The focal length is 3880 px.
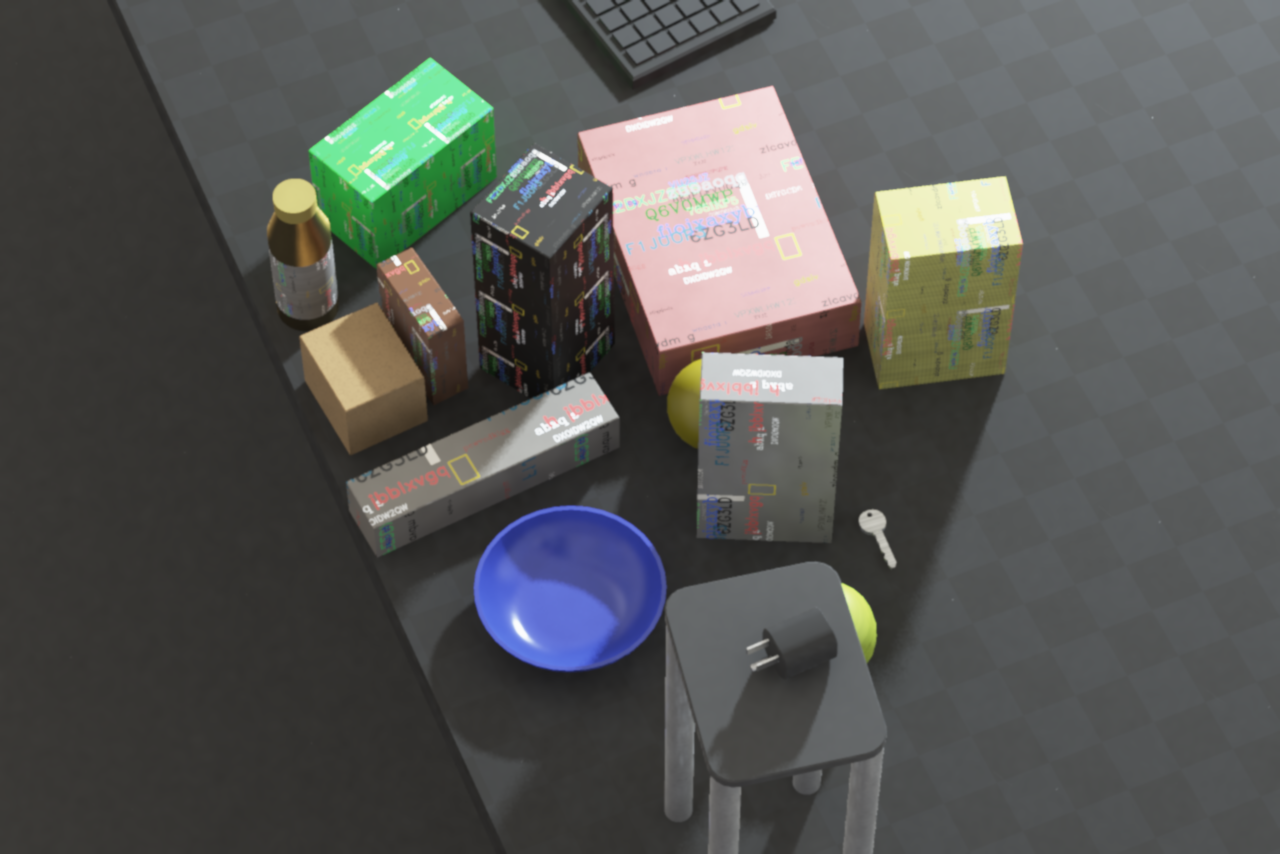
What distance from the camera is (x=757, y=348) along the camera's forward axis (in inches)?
108.96

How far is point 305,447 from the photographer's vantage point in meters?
3.516

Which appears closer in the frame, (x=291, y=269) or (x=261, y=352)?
(x=291, y=269)

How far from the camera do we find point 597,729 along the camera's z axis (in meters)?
2.630

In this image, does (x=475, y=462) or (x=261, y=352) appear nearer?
(x=475, y=462)

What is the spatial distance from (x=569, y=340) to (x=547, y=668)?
0.247 meters

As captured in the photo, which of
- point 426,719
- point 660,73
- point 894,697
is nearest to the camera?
point 894,697

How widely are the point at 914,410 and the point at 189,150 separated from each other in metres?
0.583

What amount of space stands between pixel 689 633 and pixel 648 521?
1.187 ft

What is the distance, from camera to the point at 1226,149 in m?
2.904

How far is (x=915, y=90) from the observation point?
2.935m

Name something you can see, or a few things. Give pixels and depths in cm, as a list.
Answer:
- box [404, 162]: 279.2 cm

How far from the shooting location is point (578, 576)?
2692 mm

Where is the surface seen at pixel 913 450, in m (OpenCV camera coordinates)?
(0.194, 0.017, 2.755)

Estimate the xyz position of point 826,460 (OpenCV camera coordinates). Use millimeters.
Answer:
(126, 23, 2624)

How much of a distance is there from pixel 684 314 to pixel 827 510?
7.29 inches

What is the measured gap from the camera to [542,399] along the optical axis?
8.963 ft

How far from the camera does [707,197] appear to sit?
9.217 feet
